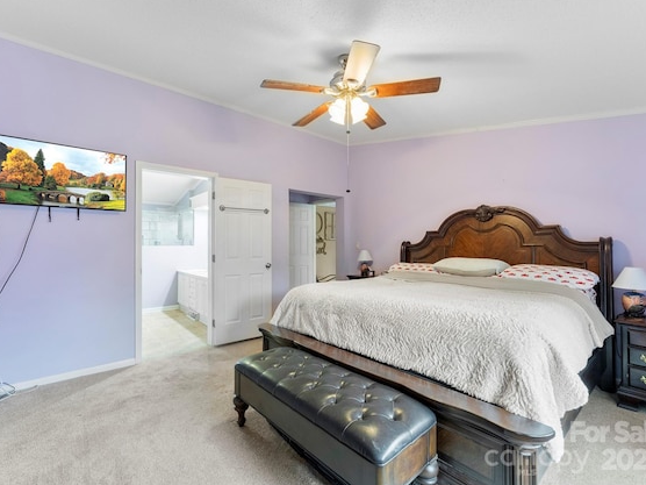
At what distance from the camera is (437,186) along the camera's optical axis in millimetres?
4440

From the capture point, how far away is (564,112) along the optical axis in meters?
3.49

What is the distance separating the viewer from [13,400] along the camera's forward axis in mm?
2458

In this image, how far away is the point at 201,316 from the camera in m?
4.91

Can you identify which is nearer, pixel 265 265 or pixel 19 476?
pixel 19 476

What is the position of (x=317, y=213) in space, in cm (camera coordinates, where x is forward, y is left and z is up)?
(733, 13, 67)

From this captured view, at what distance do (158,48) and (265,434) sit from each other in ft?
10.2

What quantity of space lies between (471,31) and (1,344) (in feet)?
14.4

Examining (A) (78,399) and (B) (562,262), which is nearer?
(A) (78,399)

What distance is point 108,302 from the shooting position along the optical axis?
10.1 ft

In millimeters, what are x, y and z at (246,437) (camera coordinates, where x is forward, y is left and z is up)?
(2068, 498, -1272)

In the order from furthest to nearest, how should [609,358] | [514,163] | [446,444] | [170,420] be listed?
[514,163] > [609,358] > [170,420] > [446,444]

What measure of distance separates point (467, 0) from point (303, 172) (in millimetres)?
3042

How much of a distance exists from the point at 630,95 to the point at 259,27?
347cm

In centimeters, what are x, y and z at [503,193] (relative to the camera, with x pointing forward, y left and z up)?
(396, -223, 60)

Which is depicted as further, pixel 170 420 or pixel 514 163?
pixel 514 163

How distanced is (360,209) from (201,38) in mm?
3401

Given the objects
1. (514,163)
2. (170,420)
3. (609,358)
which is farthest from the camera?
(514,163)

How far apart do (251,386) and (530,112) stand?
13.0 ft

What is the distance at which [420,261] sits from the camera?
14.8 feet

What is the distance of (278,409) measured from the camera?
1828mm

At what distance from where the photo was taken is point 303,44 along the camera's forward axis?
2494mm

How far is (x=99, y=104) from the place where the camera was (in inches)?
118
